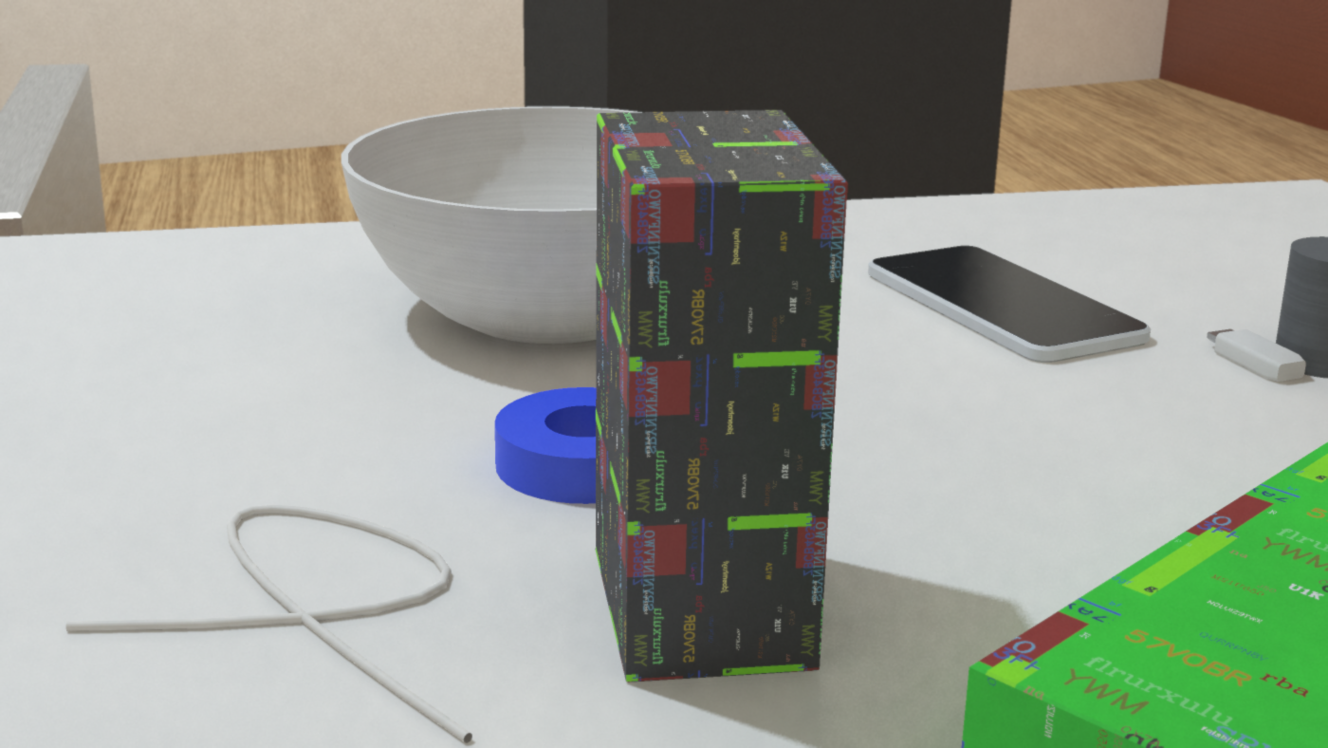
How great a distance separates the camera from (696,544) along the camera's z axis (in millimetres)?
527

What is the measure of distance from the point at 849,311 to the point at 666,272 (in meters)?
0.39

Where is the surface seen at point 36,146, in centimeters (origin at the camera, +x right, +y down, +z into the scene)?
(-79.3, -28.7, 218.9)

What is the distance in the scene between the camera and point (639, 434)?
0.51 meters

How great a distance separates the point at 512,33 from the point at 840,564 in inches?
140.87

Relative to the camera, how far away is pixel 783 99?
1.80 metres

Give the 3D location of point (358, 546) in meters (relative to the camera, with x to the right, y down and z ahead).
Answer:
(-0.110, 0.062, 0.624)

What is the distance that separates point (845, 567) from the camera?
24.24 inches

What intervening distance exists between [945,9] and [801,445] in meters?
1.37

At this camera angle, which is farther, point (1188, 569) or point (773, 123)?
point (773, 123)

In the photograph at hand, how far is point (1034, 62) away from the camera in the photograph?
183.71 inches

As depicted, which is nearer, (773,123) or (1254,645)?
(1254,645)

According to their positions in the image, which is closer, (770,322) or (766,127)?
(770,322)

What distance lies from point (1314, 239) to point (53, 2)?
3.33 meters

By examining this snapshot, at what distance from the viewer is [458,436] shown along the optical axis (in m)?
0.72

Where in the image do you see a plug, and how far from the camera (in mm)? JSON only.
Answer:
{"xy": [1258, 354], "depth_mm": 795}

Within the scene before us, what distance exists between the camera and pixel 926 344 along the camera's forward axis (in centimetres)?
82.8

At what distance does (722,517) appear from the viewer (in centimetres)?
52.4
